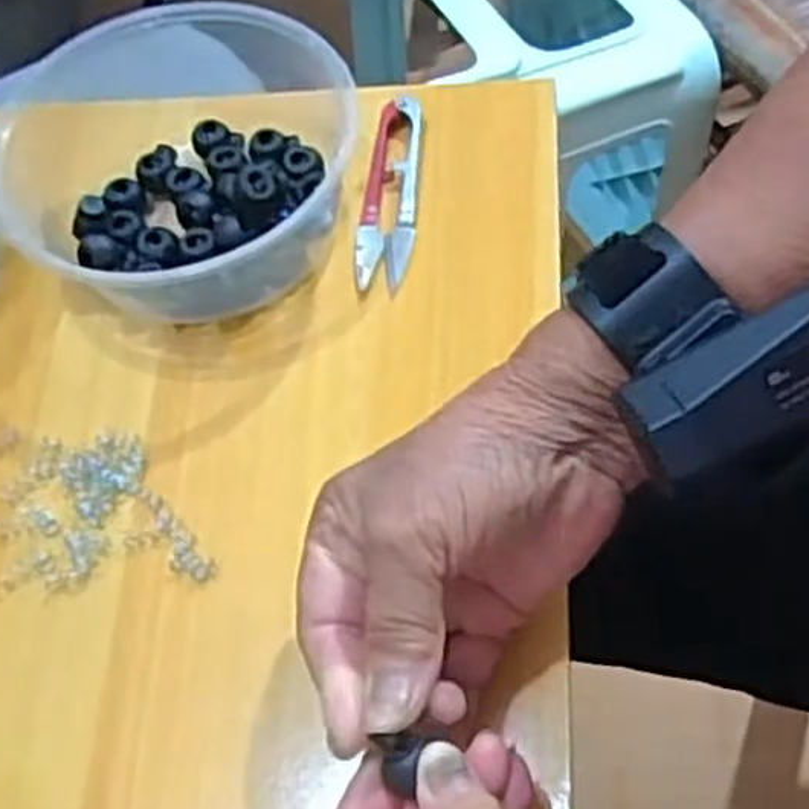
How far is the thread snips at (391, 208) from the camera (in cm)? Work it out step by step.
Opposite edges: (410, 96), (388, 290)
Real size: about 8.5 cm
Size in pixels = sqrt((410 - 388)^2 + (290 - 96)^2) = 195 px
Focal length: about 1090 px
Distance = focal length * real size / size in pixels = 1090 * 8.5 / 195 = 47.5 cm
